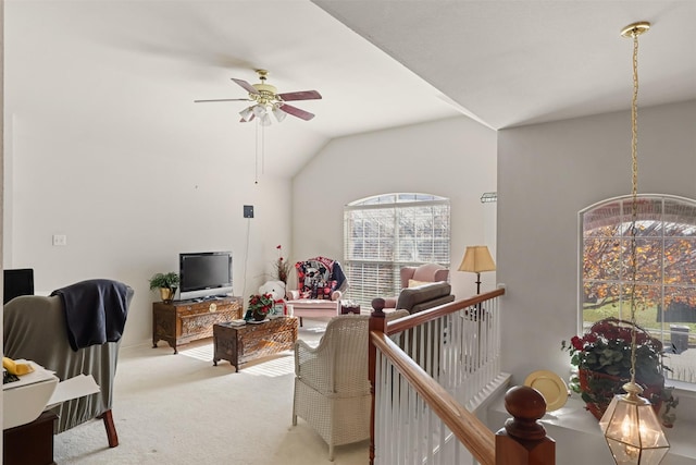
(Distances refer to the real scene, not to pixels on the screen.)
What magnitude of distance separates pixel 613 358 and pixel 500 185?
5.77 feet

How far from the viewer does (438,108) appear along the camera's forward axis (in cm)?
541

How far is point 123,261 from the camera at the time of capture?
16.9ft

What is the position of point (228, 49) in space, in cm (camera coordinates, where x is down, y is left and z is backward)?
(-167, 109, -370)

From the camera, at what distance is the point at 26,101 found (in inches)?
160

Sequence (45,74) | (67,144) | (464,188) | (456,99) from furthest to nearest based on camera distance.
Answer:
(464,188)
(67,144)
(45,74)
(456,99)

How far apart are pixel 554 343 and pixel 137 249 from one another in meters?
4.97

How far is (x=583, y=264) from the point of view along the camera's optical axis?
11.8ft

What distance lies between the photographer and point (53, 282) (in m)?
4.55

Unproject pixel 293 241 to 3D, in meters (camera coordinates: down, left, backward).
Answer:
(0.16, 1.03, -7.58)

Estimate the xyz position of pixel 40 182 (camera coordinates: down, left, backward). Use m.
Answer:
(-0.55, 3.37, -4.43)

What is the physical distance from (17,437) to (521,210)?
12.9 ft

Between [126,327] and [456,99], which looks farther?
[126,327]

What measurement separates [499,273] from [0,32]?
397cm

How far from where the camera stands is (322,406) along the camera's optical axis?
2.80m

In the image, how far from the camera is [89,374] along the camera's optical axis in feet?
8.91

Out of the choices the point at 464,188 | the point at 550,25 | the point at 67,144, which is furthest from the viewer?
the point at 464,188

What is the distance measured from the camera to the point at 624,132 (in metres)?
3.38

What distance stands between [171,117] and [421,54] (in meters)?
3.74

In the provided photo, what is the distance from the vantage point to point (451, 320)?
10.1 ft

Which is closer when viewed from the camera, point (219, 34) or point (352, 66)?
point (219, 34)

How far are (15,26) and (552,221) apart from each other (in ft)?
15.8

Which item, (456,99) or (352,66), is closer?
(456,99)
